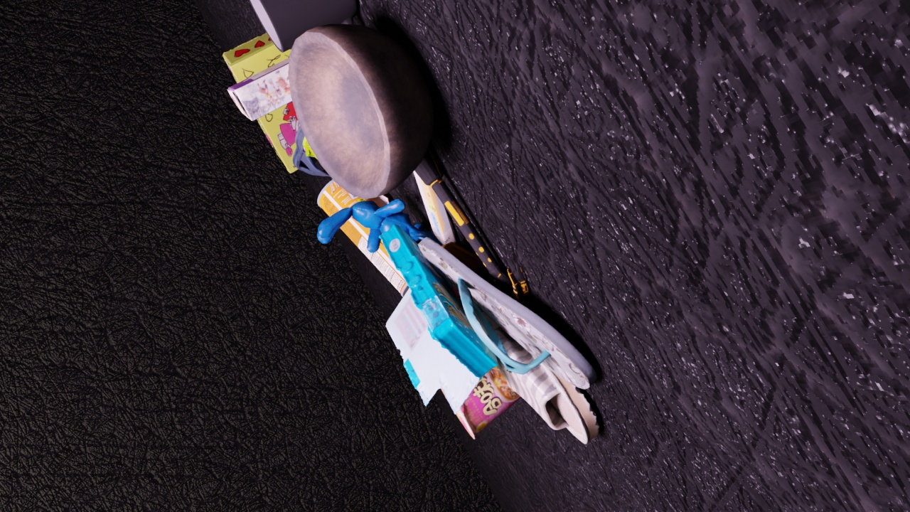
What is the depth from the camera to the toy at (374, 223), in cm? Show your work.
Edges: (317, 231), (429, 235)
Physical size across the view ≈ 15.8 cm
Apparent size = √((429 - 317)² + (235 - 231)²) = 112 px
Focal length ≈ 650 px
Depth = focal length · physical size / apparent size = 650 · 15.8 / 112 = 91.7 cm
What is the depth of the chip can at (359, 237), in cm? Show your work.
Edges: (318, 194), (407, 289)
Physical size across the view ≈ 21.2 cm
Apparent size = √((407 - 318)² + (289 - 194)²) = 130 px
Depth = focal length · physical size / apparent size = 650 · 21.2 / 130 = 106.0 cm
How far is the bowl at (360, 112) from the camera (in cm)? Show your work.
Edges: (362, 26), (364, 198)
Physical size across the view ≈ 16.4 cm
Apparent size = √((364 - 362)² + (198 - 26)²) = 172 px
Depth = focal length · physical size / apparent size = 650 · 16.4 / 172 = 62.0 cm
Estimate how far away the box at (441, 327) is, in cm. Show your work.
Edges: (380, 235), (480, 379)
Physical size across the view ≈ 21.2 cm
Apparent size = √((480 - 380)² + (379 - 235)²) = 175 px
Depth = focal length · physical size / apparent size = 650 · 21.2 / 175 = 78.7 cm
